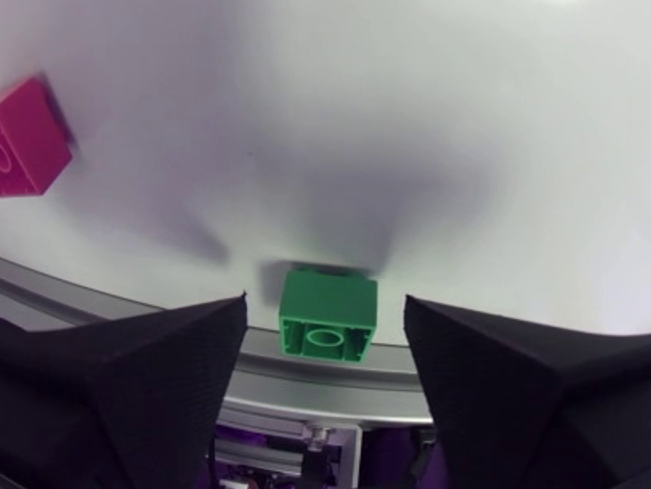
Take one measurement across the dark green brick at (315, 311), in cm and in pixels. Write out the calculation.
Actual size ≈ 3.3 cm
Edges: (277, 307), (376, 319)
Apparent size = √((376 - 277)² + (319 - 307)²) = 100 px
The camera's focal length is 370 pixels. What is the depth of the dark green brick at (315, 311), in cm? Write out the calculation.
Depth = focal length × actual size / apparent size = 370 × 3.3 / 100 = 12.2 cm
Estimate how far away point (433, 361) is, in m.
0.091
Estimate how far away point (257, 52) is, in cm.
7.8
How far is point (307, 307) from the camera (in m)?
0.118
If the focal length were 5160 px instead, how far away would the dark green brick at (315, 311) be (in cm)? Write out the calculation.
Depth = focal length × actual size / apparent size = 5160 × 3.3 / 100 = 170.3 cm
